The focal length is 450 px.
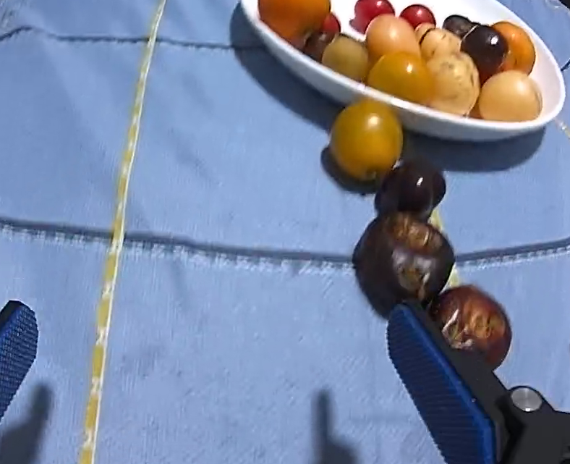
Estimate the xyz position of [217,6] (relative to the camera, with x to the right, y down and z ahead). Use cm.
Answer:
(-5.0, -18.0, 32.0)

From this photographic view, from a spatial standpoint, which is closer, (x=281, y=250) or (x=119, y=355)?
(x=119, y=355)

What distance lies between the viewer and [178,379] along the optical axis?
15.9cm

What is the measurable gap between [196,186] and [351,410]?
0.413 feet

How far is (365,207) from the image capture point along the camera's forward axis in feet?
0.729

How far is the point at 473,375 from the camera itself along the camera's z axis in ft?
0.282

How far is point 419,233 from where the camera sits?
0.189m

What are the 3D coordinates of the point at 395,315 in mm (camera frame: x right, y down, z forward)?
(30, 23, 117)

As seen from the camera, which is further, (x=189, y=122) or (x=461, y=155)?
(x=461, y=155)

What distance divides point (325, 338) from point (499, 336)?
2.94 inches

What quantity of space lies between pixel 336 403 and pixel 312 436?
0.053ft

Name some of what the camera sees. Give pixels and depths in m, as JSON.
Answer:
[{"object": "dark plum-like fruit", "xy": [411, 190], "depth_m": 0.204}, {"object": "yellow-orange fruit", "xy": [365, 139], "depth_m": 0.210}, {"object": "blue striped tablecloth", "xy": [218, 155], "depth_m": 0.226}, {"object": "dark plum", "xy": [482, 47], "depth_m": 0.244}, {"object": "reddish-brown fruit", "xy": [471, 323], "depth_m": 0.170}, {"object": "larger dark brown fruit", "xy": [403, 260], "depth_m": 0.181}]

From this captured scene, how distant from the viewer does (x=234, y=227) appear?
20.2 centimetres

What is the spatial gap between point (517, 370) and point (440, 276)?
6.4 cm

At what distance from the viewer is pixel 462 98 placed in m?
0.240

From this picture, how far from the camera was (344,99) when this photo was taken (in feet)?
0.782

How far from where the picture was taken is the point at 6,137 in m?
0.210
